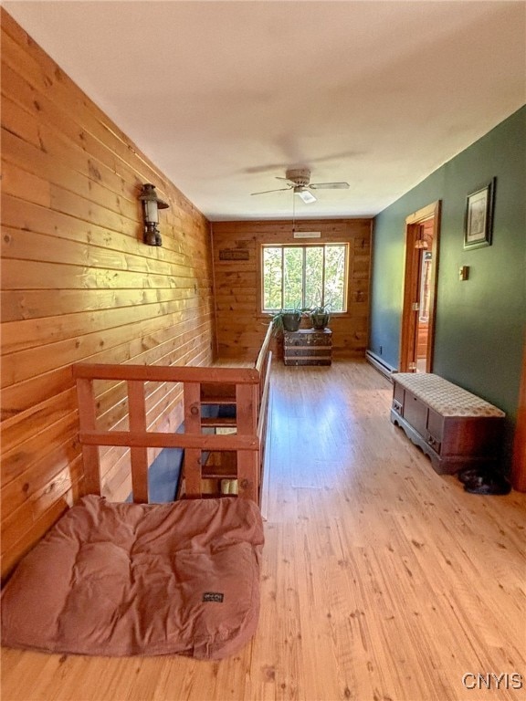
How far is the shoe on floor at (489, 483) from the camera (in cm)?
235.0
